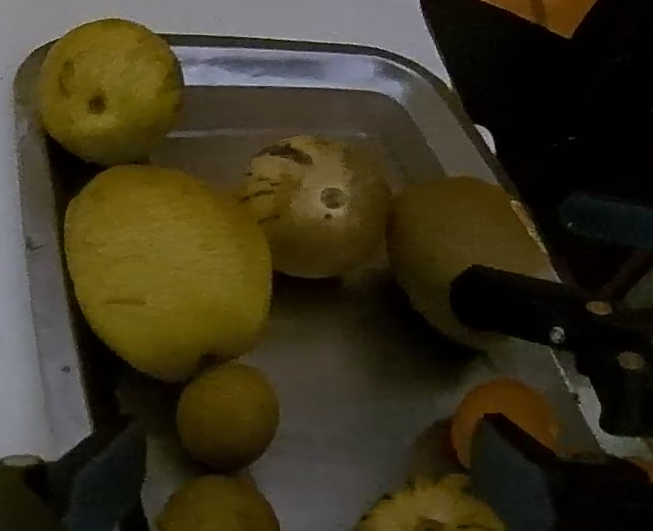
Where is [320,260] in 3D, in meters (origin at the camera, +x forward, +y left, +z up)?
(0.219, 0.002, 0.001)

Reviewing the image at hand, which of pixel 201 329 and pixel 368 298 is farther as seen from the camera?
pixel 368 298

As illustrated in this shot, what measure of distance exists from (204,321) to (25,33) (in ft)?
0.625

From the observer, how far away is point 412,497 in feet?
0.509

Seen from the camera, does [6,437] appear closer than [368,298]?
Yes

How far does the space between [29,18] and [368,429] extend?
23.7 cm

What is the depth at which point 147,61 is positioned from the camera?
21.2 cm

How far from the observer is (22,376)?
0.578ft

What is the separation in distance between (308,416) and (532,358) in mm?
98

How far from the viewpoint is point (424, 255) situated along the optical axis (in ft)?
0.718

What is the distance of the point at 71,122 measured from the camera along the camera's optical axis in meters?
0.205

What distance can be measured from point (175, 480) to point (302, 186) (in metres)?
0.097

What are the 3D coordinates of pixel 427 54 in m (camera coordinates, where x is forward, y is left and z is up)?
(0.414, -0.064, 0.132)

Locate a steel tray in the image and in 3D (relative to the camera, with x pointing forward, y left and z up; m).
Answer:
(37, 269), at (0.189, 0.085, -0.001)

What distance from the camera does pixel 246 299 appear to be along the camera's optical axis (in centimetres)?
17.5

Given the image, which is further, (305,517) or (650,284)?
(650,284)

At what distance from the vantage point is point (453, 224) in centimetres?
22.0

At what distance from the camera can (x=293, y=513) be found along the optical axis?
18.1cm
